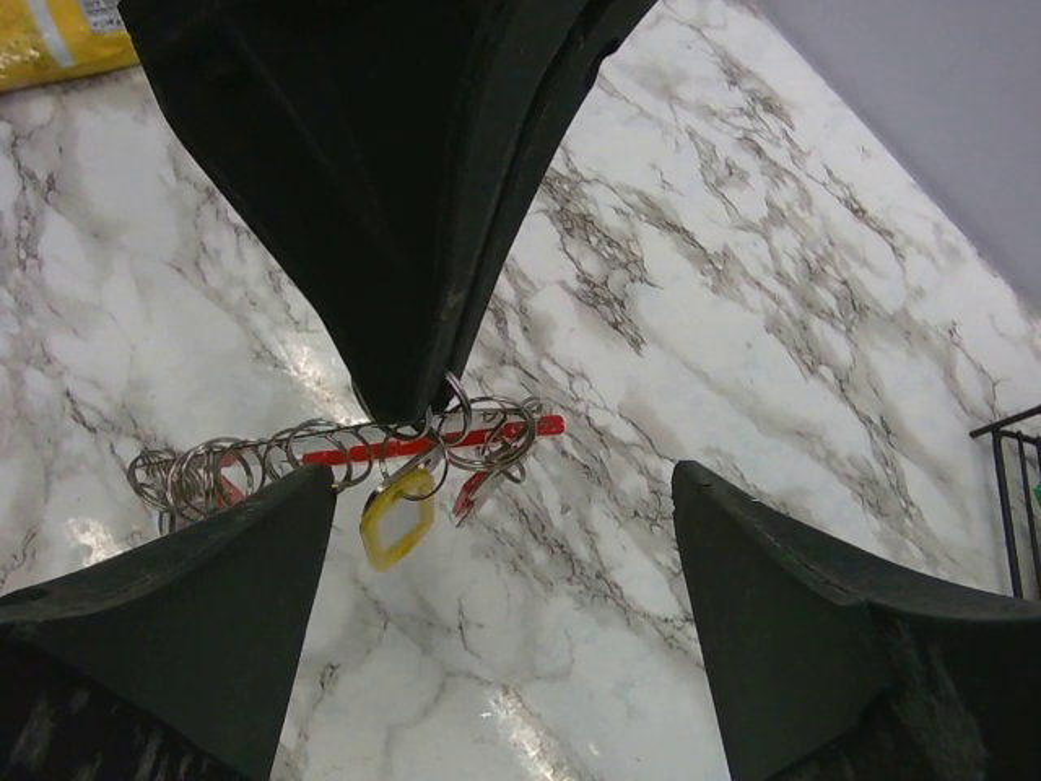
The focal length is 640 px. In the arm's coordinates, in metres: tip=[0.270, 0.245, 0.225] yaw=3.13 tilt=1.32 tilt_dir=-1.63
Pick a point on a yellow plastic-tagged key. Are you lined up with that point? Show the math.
Yellow plastic-tagged key: pixel (413, 484)
Going straight down, the gripper lands at: (432, 602)
Gap right in the image ≈ -0.020 m
Gap up in the image ≈ -0.001 m
Image right, in the arm's axes = (cos(yaw), sin(yaw)) = (cos(3.13), sin(3.13)) = (-1.000, 0.012)
Image up, in the arm's axes = (-sin(yaw), cos(yaw)) = (-0.012, -1.000)
Move = gap right × image right + gap up × image up = -0.020 × (-1.000, 0.012) + (-0.001) × (-0.012, -1.000) = (0.020, 0.001) m
New position = tip + move = (0.270, 0.245) + (0.020, 0.001) = (0.290, 0.246) m
Distance to move = √(0.020² + 0.001²) = 0.02002 m
Lined up (within 0.02 m)? 0.02002 ≥ 0.02, so no
